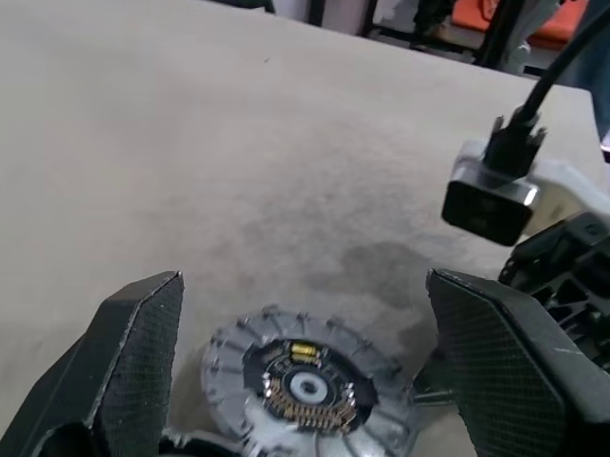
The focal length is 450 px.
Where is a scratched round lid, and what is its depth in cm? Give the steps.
Pixel: (316, 403)
Opposite edges: (202, 376), (415, 420)
Span in the image = sqrt((415 - 202)^2 + (420 - 376)^2) = 217 px
True span: about 8.3 cm
Depth = focal length * true span / span in the image = 450 * 8.3 / 217 = 17.2 cm
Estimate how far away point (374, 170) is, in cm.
32.7
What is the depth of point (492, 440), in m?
0.076
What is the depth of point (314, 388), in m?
0.174
